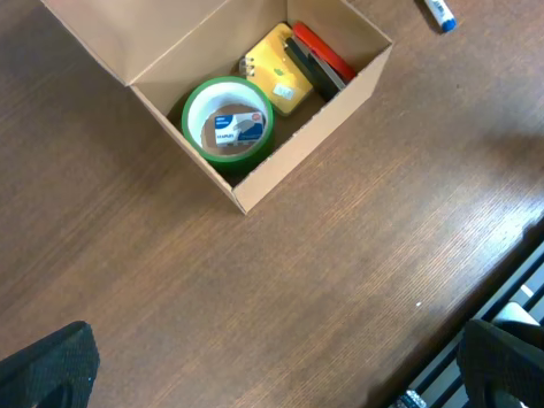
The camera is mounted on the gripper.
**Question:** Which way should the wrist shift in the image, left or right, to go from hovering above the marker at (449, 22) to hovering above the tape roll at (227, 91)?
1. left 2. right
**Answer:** 1. left

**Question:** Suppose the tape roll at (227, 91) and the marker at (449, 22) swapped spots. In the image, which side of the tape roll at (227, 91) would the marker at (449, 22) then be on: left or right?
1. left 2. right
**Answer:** 1. left

